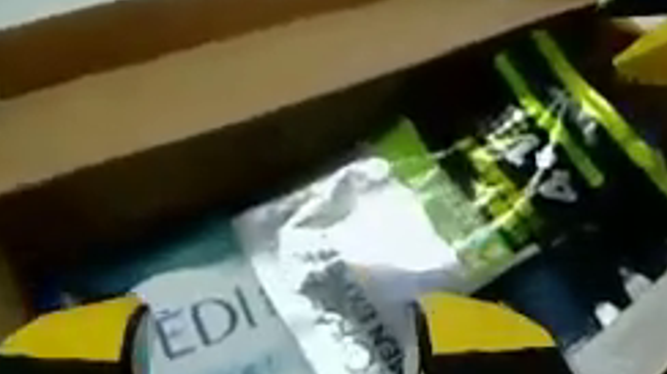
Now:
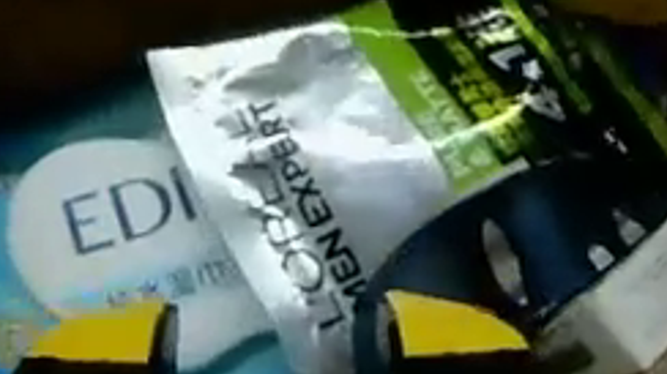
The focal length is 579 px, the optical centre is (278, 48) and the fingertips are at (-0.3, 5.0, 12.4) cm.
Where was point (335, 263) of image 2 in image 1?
[381, 348]
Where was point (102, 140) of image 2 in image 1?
[182, 270]
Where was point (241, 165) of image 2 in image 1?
[306, 285]
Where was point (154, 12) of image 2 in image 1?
[222, 160]
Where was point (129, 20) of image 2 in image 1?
[202, 169]
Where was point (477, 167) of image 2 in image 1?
[491, 260]
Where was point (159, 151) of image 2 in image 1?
[226, 275]
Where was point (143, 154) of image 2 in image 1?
[215, 278]
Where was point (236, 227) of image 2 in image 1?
[307, 333]
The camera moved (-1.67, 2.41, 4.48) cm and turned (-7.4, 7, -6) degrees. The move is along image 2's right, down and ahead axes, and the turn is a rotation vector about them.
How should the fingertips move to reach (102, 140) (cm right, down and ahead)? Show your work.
In image 1: (182, 270)
Lens distortion: too large to triangulate
Estimated depth: about 16.4 cm
Right of the camera: about -5.2 cm
Down from the camera: about 2.7 cm
Offset = (right, down, depth) - fingertips = (-5.2, 2.7, 16.4) - (-0.3, 5.0, 12.4) = (-4.9, -2.3, 4.0) cm
Between the fingers? no
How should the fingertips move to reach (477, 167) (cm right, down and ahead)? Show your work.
In image 1: (491, 260)
Lens distortion: too large to triangulate
Estimated depth: about 15.5 cm
Right of the camera: about 5.6 cm
Down from the camera: about 3.4 cm
Offset = (right, down, depth) - fingertips = (5.6, 3.4, 15.5) - (-0.3, 5.0, 12.4) = (5.9, -1.6, 3.1) cm
Between the fingers? no
